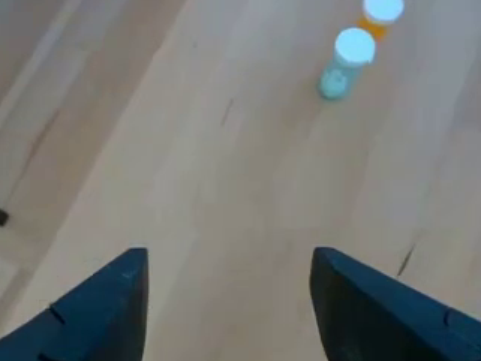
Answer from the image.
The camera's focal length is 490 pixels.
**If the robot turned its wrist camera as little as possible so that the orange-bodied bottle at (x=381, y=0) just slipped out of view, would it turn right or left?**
left

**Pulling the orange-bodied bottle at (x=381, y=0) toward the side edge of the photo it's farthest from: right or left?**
left

